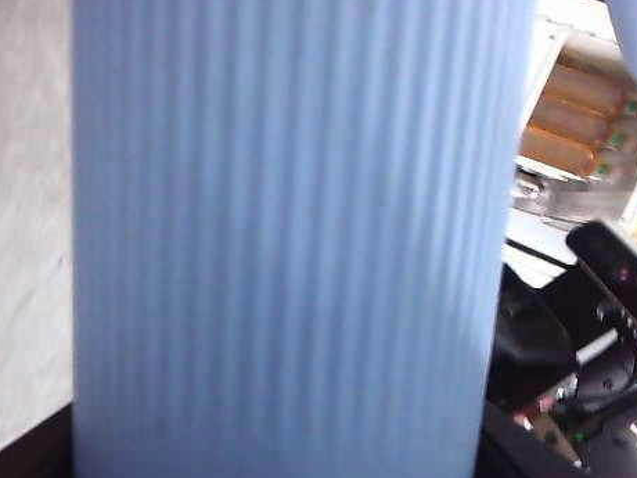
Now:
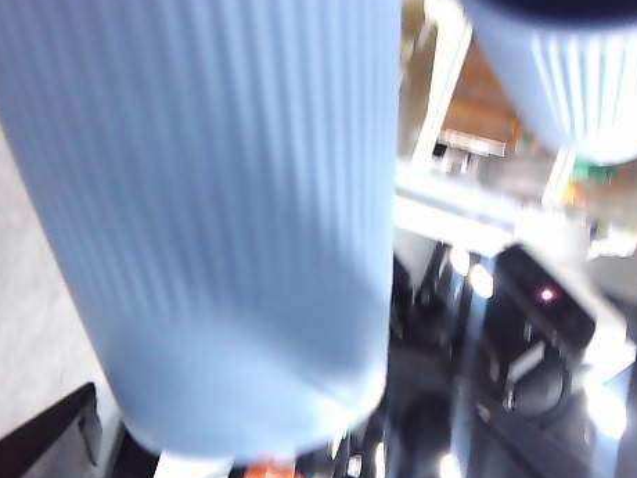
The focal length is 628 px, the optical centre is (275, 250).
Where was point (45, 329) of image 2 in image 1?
hidden
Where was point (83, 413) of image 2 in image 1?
on the gripper
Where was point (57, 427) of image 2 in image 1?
on the gripper
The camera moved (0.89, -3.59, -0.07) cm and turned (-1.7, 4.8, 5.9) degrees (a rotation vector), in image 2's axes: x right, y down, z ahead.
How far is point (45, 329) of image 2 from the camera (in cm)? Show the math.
Match in image 1: hidden, so can't triangulate
Estimated depth ≈ 42.1 cm
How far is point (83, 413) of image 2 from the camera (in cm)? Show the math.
Match in image 1: it moves with the camera, so can't triangulate
Estimated depth ≈ 11.0 cm
